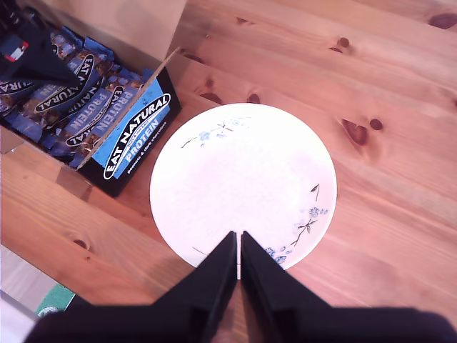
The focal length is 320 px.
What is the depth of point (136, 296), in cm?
33.5
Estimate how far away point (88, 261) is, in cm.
35.4
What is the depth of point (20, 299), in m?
0.342
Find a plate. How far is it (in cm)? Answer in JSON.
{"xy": [243, 179], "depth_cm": 36.7}
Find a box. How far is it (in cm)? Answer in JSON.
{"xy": [136, 132], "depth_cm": 34.7}
